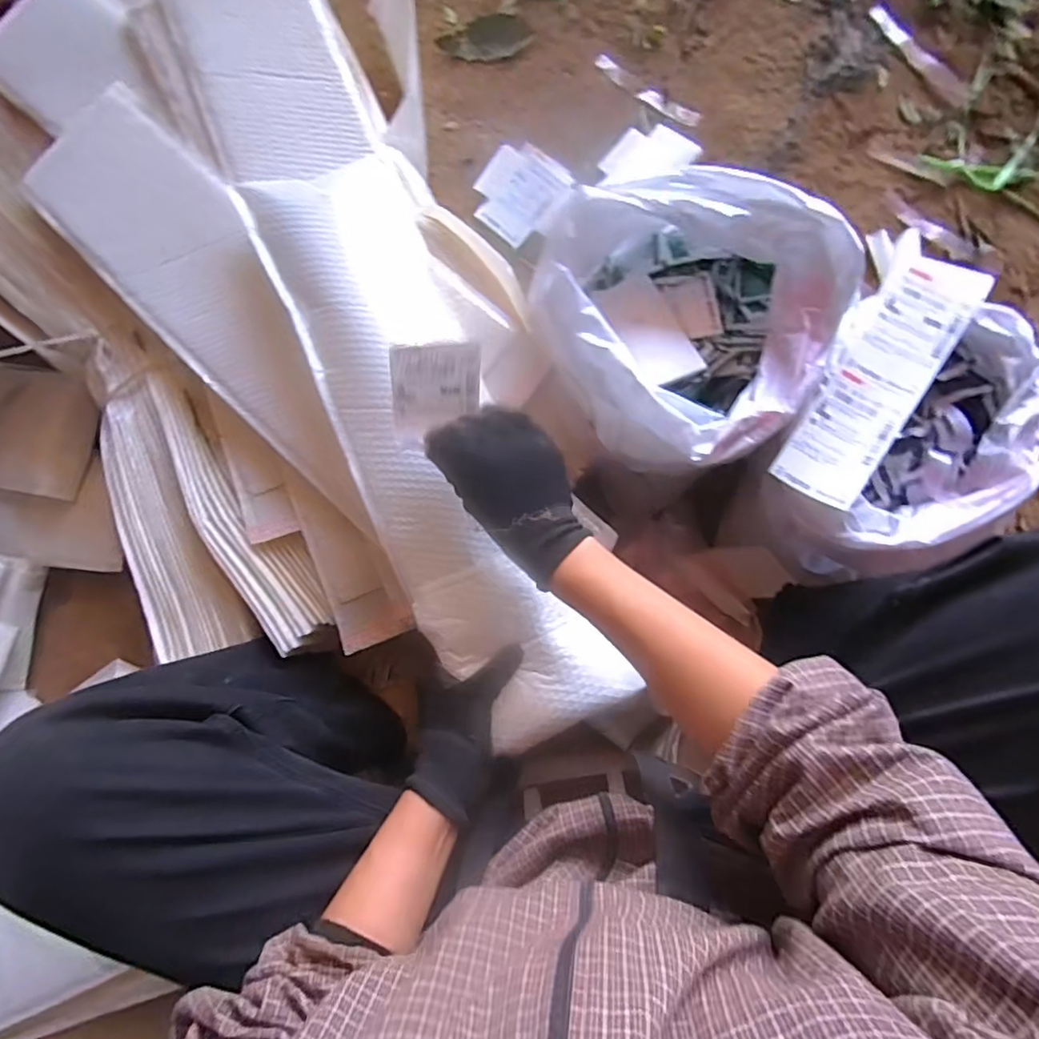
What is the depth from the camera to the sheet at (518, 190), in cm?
82.1
